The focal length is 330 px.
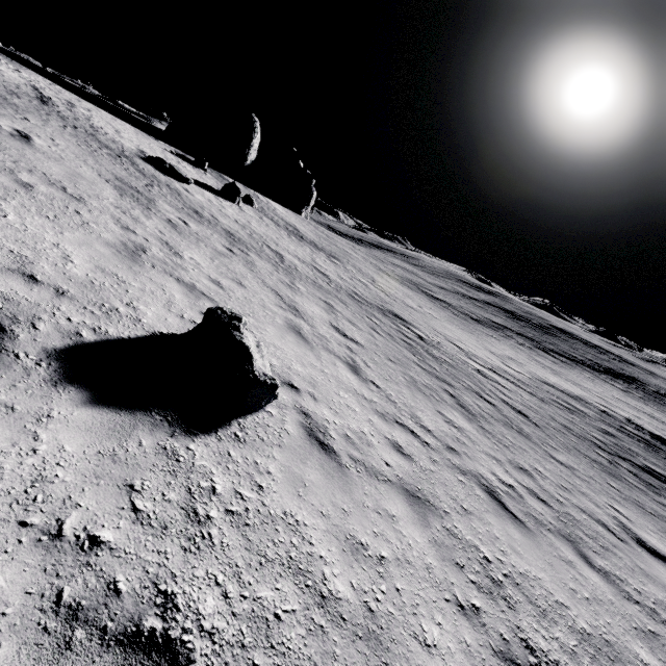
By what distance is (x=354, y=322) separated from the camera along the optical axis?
1327 centimetres

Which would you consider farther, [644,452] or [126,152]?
[644,452]

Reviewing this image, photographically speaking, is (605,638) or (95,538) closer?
(95,538)

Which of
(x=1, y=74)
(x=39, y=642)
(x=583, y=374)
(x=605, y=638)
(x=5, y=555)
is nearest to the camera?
(x=39, y=642)

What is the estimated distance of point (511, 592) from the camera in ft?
14.9

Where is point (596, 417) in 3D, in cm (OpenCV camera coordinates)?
(1594, 513, 2012)

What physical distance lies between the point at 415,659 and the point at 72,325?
17.3 ft

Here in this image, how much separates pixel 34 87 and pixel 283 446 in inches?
896

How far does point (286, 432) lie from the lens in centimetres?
486

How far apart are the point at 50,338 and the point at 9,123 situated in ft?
34.5

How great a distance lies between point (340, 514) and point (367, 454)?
160cm

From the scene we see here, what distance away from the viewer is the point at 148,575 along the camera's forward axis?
2.47 m

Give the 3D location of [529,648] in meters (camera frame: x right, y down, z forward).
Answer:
(2.28, 3.68, 3.88)

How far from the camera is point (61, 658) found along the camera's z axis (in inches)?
75.2

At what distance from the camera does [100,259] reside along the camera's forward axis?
6145mm

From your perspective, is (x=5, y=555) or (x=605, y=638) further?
(x=605, y=638)

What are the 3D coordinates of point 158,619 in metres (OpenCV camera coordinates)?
(-1.20, 1.97, 2.29)

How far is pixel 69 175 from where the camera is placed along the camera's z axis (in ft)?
29.4

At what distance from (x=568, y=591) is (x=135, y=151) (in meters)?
23.3

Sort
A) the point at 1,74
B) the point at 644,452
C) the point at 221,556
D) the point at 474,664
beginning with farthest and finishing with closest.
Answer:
the point at 644,452, the point at 1,74, the point at 474,664, the point at 221,556

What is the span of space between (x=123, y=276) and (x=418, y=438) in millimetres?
6665

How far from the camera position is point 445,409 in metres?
9.82

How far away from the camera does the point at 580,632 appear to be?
4.58 meters
